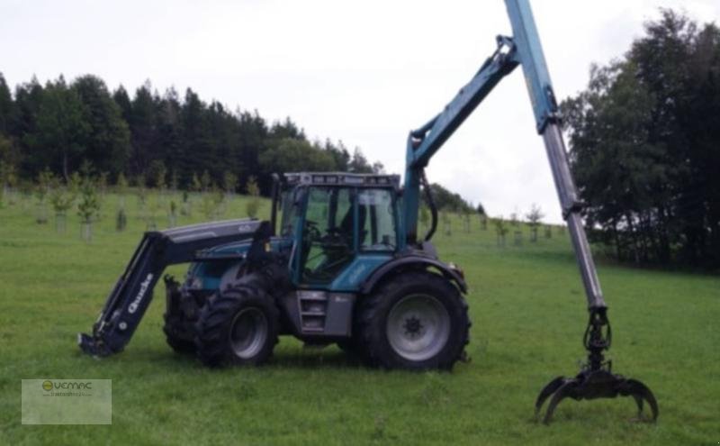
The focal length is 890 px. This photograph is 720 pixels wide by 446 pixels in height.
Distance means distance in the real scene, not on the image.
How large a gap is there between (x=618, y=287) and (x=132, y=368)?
821 inches

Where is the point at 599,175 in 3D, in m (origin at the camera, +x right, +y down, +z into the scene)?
(10.80, -2.15, 40.22)

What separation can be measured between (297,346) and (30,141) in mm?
64368

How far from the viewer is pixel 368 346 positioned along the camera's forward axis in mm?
11156

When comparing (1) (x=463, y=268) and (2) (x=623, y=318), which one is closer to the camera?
(2) (x=623, y=318)

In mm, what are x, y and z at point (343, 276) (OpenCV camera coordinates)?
(-215, 685, 11531)

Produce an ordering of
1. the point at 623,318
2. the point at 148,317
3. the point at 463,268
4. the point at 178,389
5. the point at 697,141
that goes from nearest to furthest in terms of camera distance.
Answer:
the point at 178,389
the point at 148,317
the point at 623,318
the point at 463,268
the point at 697,141

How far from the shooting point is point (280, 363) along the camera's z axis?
38.0 feet

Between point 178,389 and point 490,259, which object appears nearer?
point 178,389

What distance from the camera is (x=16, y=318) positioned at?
15359 mm

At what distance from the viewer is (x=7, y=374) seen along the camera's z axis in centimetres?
1008

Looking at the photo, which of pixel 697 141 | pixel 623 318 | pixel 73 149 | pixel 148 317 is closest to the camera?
pixel 148 317

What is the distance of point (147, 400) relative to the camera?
8961 mm

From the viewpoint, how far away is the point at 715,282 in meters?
34.2

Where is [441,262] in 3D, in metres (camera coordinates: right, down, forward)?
(1.08, 0.52, 11.82)

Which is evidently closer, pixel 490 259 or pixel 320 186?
pixel 320 186

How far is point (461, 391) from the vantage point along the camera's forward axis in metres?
10.1

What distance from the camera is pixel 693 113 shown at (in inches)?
1630

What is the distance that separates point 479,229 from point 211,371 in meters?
50.0

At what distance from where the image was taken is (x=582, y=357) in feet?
42.6

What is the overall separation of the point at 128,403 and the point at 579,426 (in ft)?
14.3

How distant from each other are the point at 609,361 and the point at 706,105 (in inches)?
1419

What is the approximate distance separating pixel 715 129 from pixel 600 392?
118 ft
